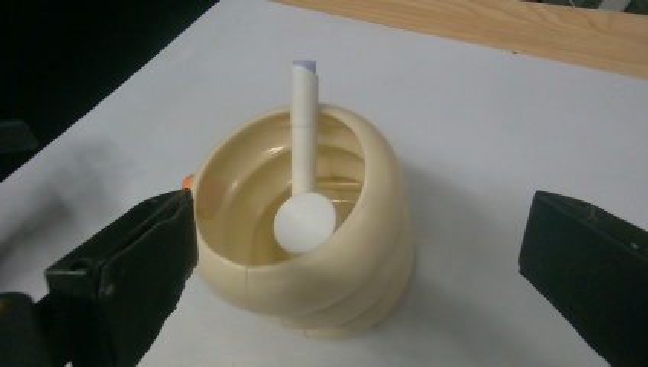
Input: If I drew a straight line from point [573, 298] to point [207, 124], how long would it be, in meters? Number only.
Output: 0.324
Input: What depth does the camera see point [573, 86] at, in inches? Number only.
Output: 9.3
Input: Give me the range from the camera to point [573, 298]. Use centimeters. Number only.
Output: 7.2
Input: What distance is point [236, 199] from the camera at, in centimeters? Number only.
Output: 18.0
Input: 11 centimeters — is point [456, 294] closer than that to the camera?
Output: No
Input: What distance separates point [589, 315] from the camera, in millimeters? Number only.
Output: 69
